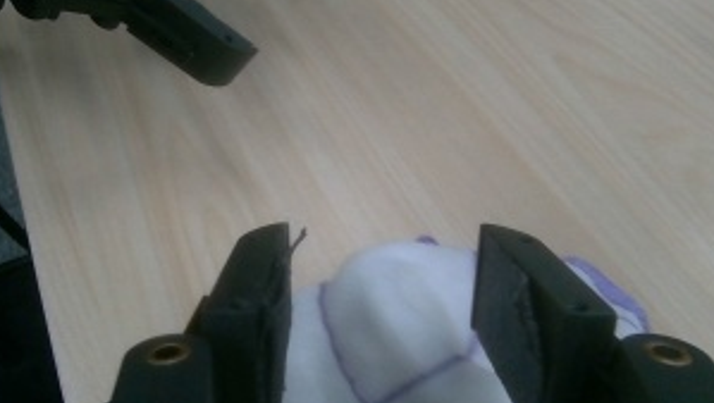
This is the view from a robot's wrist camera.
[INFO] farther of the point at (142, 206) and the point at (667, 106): point at (667, 106)
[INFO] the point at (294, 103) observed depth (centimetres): 23.3
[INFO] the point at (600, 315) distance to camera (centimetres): 6.9
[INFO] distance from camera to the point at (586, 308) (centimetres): 7.2
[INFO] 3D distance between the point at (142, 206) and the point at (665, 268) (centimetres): 19.8
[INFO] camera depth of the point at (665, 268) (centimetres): 19.1
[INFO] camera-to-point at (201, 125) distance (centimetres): 22.5
